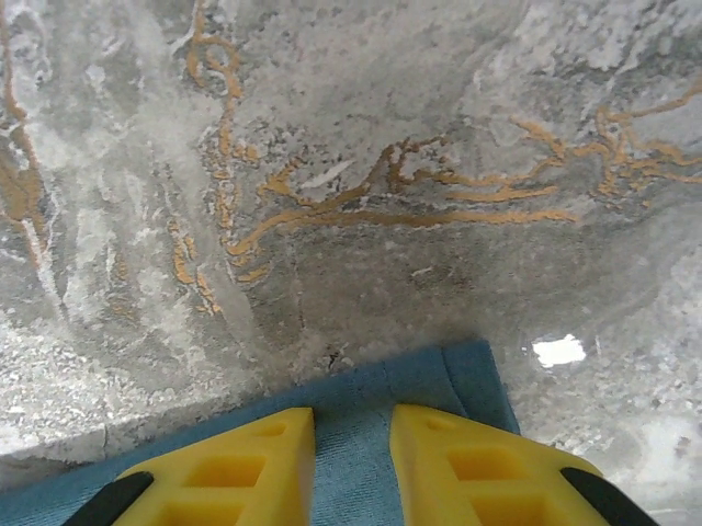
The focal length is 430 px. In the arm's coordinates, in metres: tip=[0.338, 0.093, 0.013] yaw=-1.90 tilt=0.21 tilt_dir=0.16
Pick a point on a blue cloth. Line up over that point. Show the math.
Blue cloth: at (454, 378)
Where the gripper would land: (357, 425)
Error right in the image: about 0.020 m
Error up in the image: about 0.012 m
Image right, in the arm's axes = (cos(yaw), sin(yaw)) = (cos(-1.90), sin(-1.90)) = (-0.323, -0.946)
Image up, in the arm's axes = (-sin(yaw), cos(yaw)) = (0.946, -0.323)
Move = error right * image right + error up * image up = 0.020 * (-0.323, -0.946) + 0.012 * (0.946, -0.323) = (0.005, -0.023) m
Target = tip + move = (0.338, 0.093) + (0.005, -0.023) = (0.343, 0.070) m
Distance to move = sqrt(0.005^2 + (-0.023)^2) = 0.024 m
Lined up before moving (within 0.02 m)? 0.024 >= 0.02, so no
